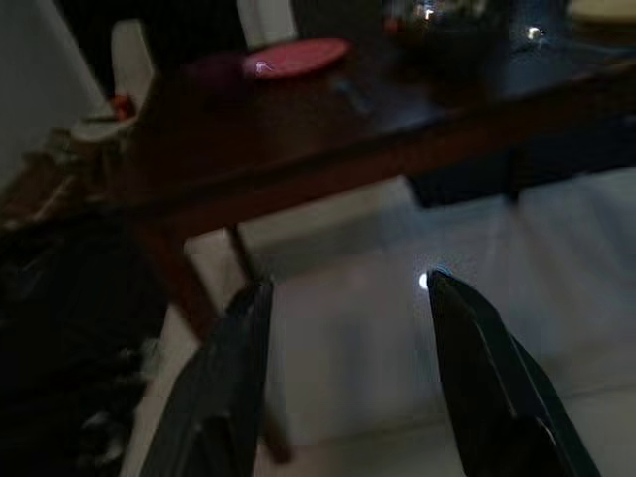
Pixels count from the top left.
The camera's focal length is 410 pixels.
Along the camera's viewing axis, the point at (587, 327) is 90 cm out.
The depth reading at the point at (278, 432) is 83 cm.
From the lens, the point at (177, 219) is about 44 cm away.
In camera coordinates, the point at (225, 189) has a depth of 43 cm.
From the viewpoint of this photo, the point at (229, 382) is 7 cm away.
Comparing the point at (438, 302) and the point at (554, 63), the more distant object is the point at (554, 63).
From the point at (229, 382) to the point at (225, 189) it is 38 cm.
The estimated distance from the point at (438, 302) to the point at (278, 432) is 83 cm.
